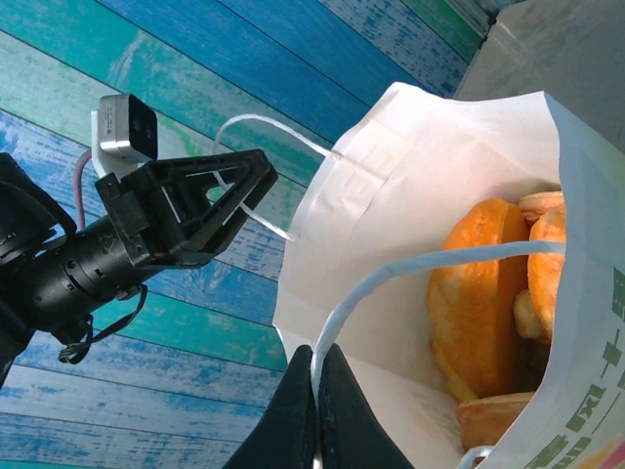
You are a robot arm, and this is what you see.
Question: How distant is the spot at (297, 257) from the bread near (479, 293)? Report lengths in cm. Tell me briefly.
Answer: It comes to 13.1cm.

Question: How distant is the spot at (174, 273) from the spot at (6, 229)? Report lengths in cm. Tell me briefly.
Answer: It comes to 33.3cm.

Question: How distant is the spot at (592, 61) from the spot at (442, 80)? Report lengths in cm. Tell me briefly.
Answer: It comes to 25.6cm.

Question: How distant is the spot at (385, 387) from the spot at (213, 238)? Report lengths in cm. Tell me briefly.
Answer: It comes to 16.7cm.

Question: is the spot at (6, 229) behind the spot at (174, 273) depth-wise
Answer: nope

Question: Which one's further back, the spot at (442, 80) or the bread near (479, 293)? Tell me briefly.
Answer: The spot at (442, 80), by depth.

